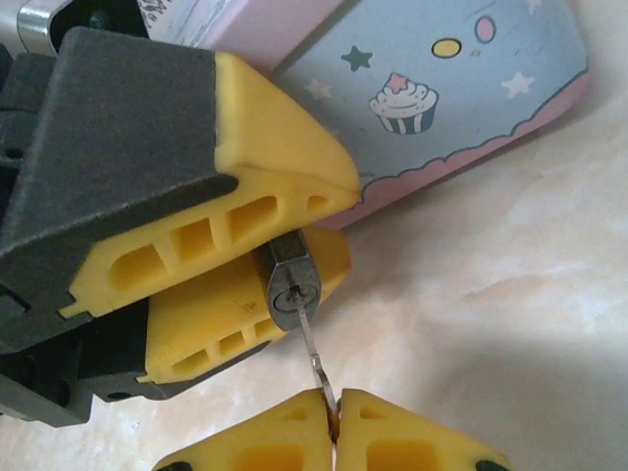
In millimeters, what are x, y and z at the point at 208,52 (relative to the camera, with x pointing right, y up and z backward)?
(-22, 39, -95)

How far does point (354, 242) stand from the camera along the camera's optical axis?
16.4cm

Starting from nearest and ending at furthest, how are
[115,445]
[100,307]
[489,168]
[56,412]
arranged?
[100,307] → [56,412] → [489,168] → [115,445]

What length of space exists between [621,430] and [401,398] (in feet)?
0.173

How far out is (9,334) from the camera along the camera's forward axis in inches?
2.98

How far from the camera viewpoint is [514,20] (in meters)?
0.096

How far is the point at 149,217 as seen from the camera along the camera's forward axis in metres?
0.074

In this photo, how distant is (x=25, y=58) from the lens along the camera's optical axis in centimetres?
10.2

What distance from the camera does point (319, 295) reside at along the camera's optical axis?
0.108 metres

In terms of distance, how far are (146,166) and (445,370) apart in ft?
0.286

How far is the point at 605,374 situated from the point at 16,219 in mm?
111

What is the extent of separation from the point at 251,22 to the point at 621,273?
98mm

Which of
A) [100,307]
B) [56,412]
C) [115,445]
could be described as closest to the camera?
[100,307]

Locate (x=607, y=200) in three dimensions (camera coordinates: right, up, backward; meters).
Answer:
(0.070, 0.008, -0.102)

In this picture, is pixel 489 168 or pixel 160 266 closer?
pixel 160 266

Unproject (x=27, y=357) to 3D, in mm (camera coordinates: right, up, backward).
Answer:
(-62, -26, -94)

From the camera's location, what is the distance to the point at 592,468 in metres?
0.081

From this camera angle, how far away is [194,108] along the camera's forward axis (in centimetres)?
8.5

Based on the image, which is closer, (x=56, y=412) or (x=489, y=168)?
(x=56, y=412)

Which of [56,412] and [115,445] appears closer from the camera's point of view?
[56,412]

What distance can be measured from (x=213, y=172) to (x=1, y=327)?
44 mm

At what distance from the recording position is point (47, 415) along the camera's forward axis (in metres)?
0.107

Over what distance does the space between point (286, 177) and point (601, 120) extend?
0.287ft
